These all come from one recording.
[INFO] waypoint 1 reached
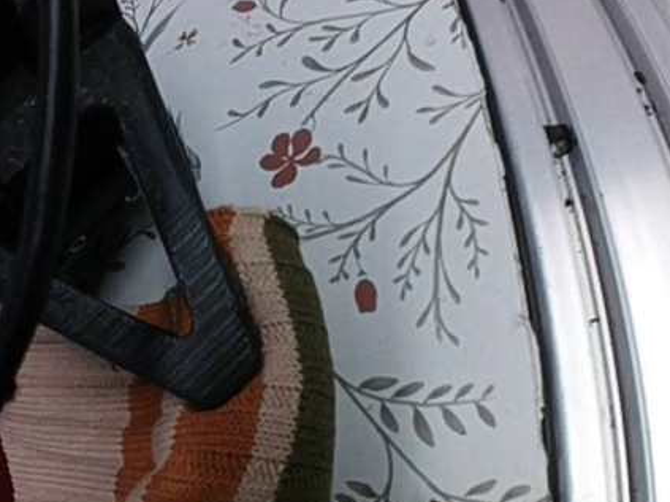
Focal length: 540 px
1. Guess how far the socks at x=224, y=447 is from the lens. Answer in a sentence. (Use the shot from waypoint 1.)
From the lens, the socks at x=224, y=447 are about 92 mm away.
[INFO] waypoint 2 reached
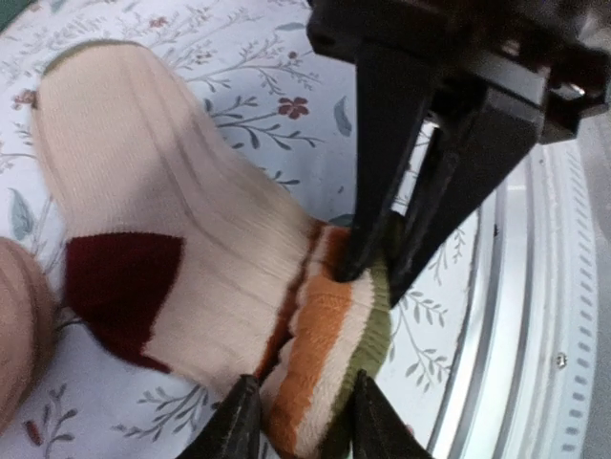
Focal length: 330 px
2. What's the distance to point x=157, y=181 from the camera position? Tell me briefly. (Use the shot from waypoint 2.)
By my estimate, point x=157, y=181 is 127 mm from the camera.
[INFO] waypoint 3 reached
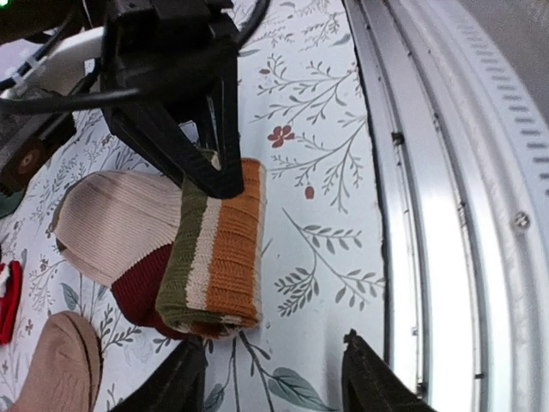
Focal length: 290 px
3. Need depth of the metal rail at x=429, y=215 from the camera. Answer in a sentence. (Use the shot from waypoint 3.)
The metal rail at x=429, y=215 appears at a camera distance of 135 mm.
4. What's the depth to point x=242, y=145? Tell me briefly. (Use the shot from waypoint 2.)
The depth at point x=242, y=145 is 152 mm.
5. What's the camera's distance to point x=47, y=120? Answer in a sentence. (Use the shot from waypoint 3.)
The estimated depth of point x=47, y=120 from the camera is 101 mm.
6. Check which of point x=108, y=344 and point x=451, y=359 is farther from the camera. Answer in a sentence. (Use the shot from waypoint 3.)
Depth comparison of point x=108, y=344 and point x=451, y=359: the farther is point x=108, y=344.
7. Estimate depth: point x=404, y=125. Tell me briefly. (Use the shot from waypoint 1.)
The image puts point x=404, y=125 at a depth of 145 mm.
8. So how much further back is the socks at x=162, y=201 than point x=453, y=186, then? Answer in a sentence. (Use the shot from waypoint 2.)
Relative to point x=453, y=186, the socks at x=162, y=201 are further back by 40 mm.
